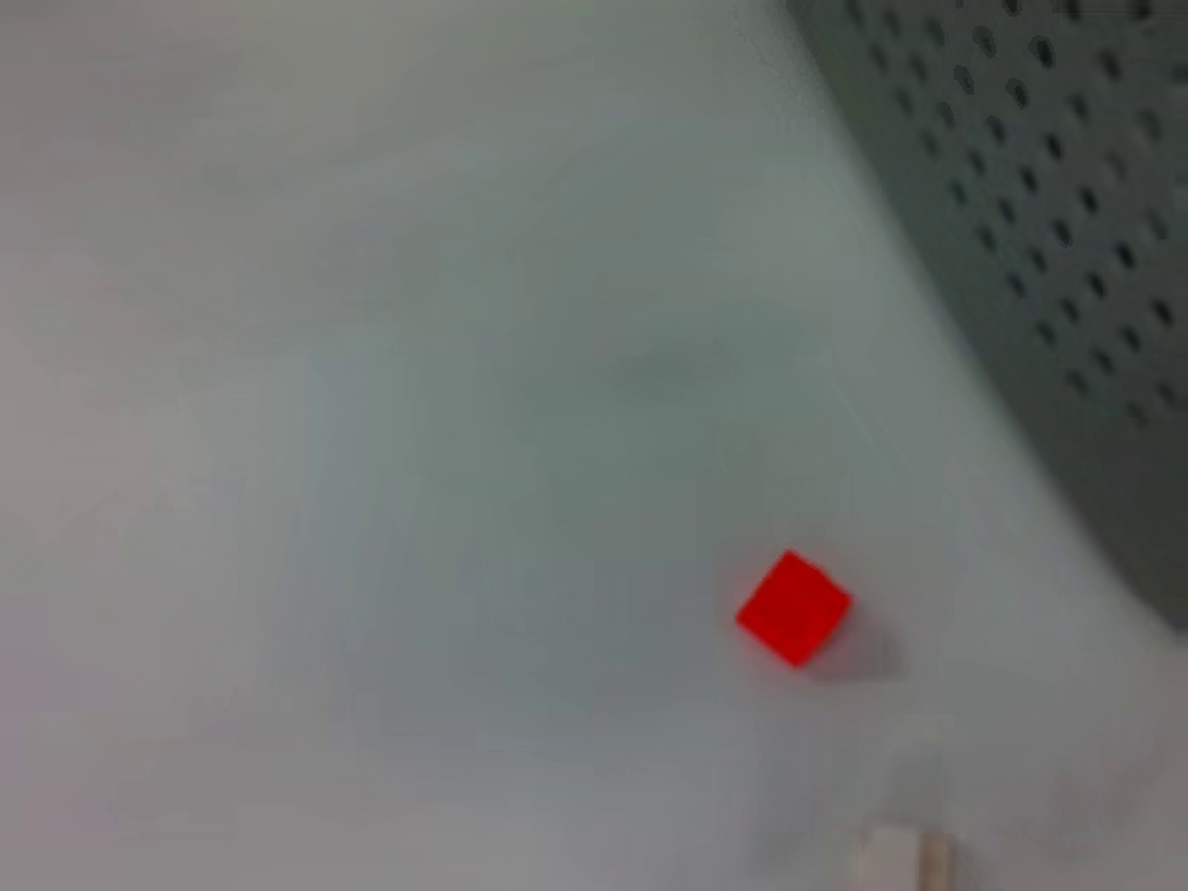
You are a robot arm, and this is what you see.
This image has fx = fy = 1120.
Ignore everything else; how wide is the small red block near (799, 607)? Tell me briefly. Somewhere near 1.7 centimeters.
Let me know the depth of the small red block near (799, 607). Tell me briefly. The camera is 22.4 centimeters from the small red block near (799, 607).
